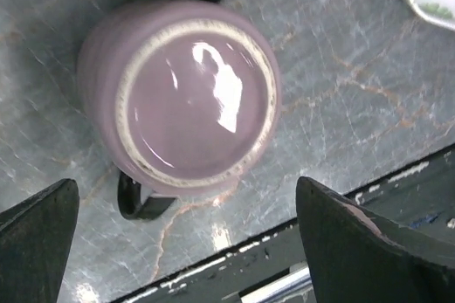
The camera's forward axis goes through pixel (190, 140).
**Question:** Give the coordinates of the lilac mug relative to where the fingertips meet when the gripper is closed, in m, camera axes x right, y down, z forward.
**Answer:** (-0.003, -0.045, -0.001)

